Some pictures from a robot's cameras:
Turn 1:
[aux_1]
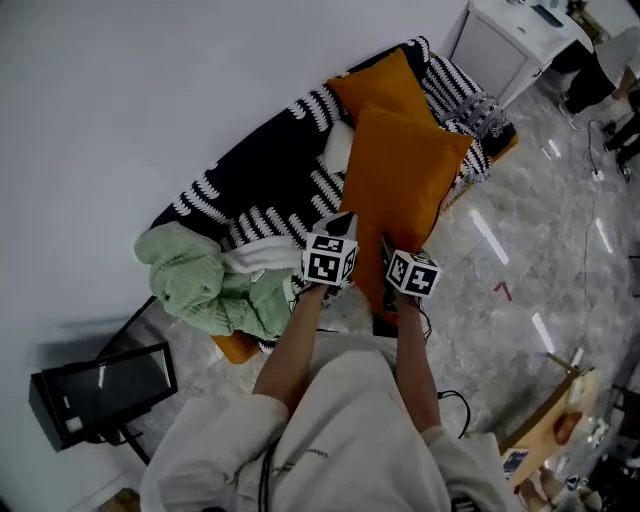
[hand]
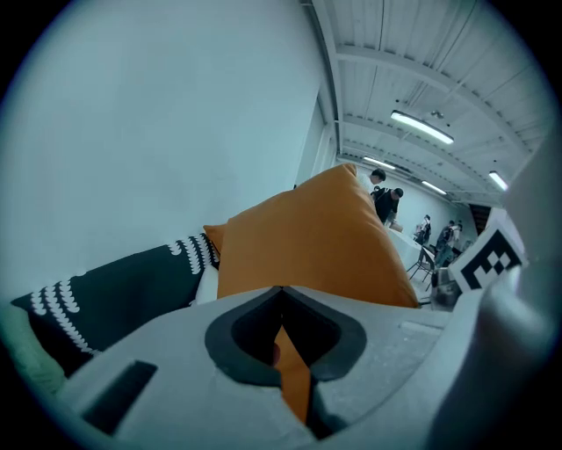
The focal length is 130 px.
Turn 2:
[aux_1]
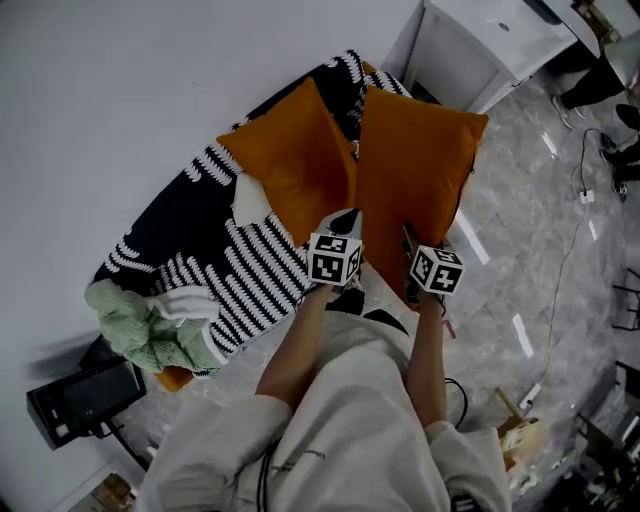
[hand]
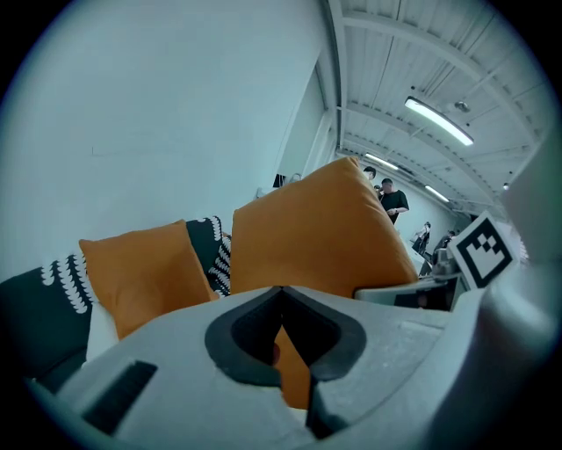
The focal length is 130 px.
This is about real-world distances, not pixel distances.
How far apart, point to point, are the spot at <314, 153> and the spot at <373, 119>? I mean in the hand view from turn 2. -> 140.8 cm
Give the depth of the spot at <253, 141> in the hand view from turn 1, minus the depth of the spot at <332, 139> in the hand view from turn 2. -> -244.8 cm
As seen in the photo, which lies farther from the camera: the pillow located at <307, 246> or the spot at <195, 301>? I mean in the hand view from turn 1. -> The spot at <195, 301>
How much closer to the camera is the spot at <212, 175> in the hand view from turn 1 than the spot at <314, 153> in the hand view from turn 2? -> 183.8 cm
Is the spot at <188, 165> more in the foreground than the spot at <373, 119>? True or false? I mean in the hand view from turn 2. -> True
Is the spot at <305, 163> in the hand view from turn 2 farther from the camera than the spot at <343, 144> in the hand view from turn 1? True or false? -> False
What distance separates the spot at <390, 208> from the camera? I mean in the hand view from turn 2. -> 184.7 cm
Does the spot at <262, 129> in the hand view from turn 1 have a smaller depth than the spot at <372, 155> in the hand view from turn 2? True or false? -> True
